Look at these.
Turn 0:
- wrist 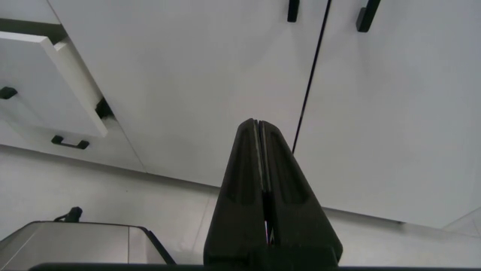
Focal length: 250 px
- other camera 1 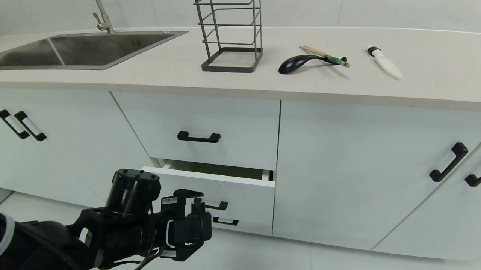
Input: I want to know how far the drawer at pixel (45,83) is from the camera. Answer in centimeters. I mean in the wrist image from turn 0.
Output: 45.6
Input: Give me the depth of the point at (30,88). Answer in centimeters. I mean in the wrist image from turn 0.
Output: 48.1
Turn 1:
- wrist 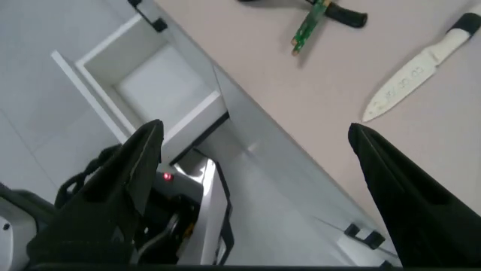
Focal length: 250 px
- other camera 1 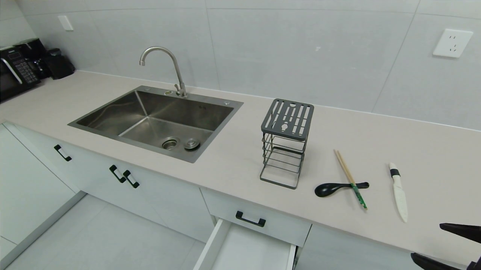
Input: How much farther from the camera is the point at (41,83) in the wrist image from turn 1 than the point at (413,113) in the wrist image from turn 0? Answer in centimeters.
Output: 81.1
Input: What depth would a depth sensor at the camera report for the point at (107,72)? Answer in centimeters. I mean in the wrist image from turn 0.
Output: 45.8
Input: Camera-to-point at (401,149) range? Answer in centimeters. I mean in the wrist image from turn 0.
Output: 50.2
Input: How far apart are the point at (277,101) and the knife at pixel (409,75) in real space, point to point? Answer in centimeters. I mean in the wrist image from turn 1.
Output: 16.6
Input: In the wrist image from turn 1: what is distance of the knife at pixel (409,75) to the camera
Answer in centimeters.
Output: 30.3
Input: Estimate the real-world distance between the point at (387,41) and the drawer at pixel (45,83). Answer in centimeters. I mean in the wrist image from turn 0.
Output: 57.6
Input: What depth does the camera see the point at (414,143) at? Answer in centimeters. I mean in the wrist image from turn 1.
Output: 30.7
